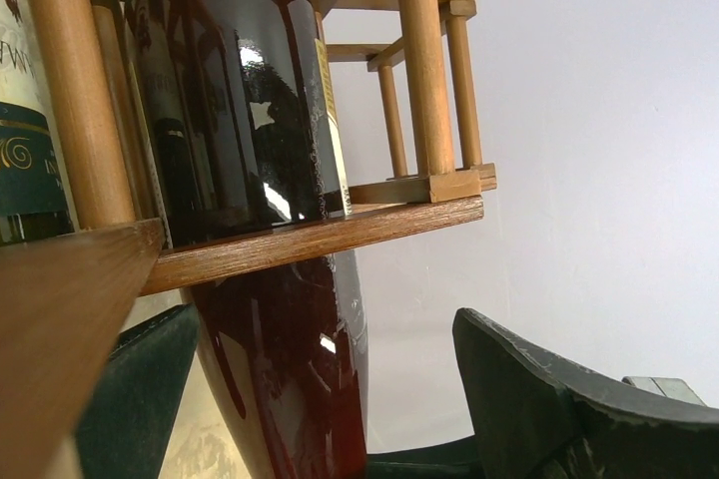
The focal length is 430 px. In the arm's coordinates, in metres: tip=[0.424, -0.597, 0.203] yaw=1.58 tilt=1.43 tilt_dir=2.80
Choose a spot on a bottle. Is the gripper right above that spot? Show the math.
Bottle: pixel (233, 67)
Where the gripper would land: (300, 314)
Error right in the image ≈ -0.055 m
Error up in the image ≈ 0.061 m
Image right, in the arm's axes = (cos(yaw), sin(yaw)) = (cos(1.58), sin(1.58)) = (-0.009, 1.000)
Image up, in the arm's axes = (-sin(yaw), cos(yaw)) = (-1.000, -0.009)
Move = error right * image right + error up * image up = -0.055 * (-0.009, 1.000) + 0.061 * (-1.000, -0.009) = (-0.061, -0.056) m
Goal = tip + move = (0.424, -0.597) + (-0.061, -0.056) = (0.363, -0.653) m
Length of the move = sqrt((-0.061)^2 + (-0.056)^2) = 0.083 m
Lined up (within 0.02 m)? 0.083 >= 0.02, so no
